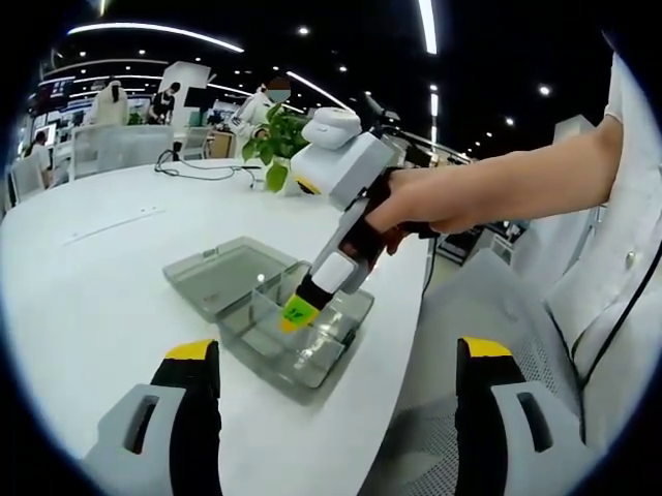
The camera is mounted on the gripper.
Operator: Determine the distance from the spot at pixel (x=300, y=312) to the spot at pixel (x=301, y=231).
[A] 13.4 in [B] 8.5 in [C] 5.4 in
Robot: [A]
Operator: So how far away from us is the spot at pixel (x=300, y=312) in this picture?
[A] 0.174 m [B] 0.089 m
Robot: [A]
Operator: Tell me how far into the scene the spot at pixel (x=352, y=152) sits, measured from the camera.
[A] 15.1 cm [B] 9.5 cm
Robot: [A]
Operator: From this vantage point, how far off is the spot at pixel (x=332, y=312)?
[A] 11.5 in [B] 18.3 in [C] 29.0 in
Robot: [A]
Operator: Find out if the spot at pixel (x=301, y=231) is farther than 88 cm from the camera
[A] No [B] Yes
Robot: [A]
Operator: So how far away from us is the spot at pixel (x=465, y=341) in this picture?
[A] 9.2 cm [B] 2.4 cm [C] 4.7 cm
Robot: [A]
